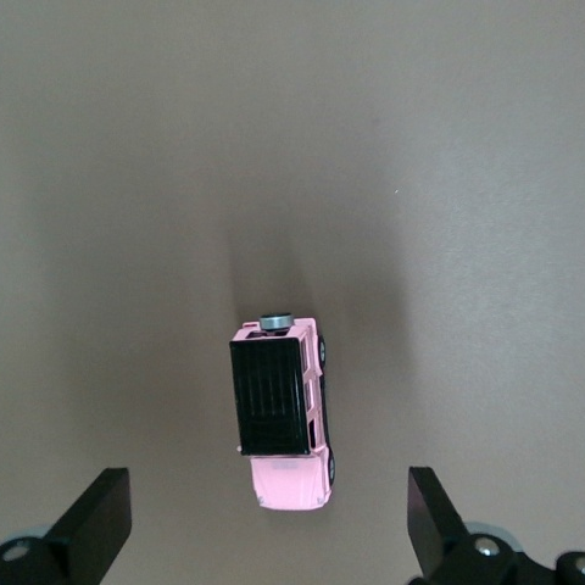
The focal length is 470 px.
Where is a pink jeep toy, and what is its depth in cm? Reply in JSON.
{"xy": [278, 352], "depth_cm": 27.6}
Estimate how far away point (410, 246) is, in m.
0.302
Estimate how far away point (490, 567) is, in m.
0.096
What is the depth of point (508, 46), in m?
0.279
